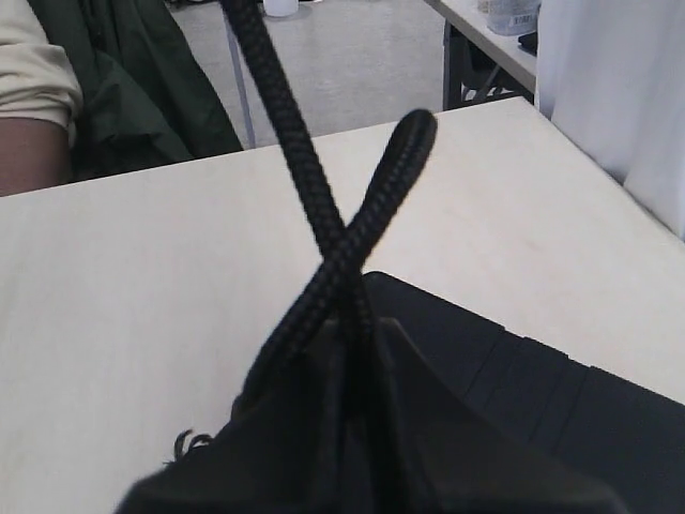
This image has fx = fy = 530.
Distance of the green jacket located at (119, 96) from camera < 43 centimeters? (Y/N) N.
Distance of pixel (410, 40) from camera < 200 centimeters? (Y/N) N.
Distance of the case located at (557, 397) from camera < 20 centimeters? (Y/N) N.
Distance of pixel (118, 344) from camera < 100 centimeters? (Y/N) Y.
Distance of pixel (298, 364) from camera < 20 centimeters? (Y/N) Y.
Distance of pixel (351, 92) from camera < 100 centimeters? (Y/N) N.
